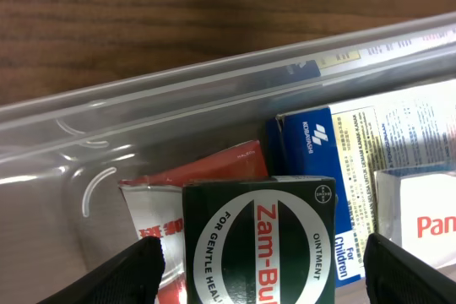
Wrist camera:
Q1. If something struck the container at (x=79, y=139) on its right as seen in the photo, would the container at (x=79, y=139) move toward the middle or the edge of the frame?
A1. The edge

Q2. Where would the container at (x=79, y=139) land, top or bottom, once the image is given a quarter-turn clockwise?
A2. Top

